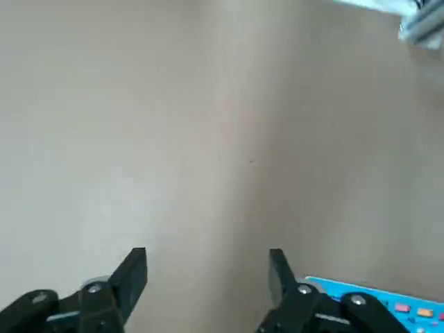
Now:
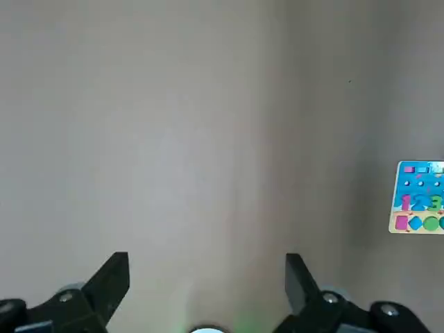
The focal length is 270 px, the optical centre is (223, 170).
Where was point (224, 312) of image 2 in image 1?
out of view
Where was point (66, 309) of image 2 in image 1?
on the gripper
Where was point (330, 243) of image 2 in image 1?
out of view
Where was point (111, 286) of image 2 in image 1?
on the gripper
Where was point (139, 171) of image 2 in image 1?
out of view
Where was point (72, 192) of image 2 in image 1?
out of view
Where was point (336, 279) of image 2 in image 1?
out of view
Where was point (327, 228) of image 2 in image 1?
out of view
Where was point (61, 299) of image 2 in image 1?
on the gripper
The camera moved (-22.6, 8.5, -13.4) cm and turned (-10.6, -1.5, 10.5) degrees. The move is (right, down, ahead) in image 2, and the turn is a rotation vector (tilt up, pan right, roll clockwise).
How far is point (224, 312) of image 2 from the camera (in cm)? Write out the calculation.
In image 1: out of view, so can't triangulate
Depth ~ 70.2 cm
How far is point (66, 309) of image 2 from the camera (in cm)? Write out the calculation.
In image 1: it moves with the camera, so can't triangulate
Depth ~ 9.1 cm
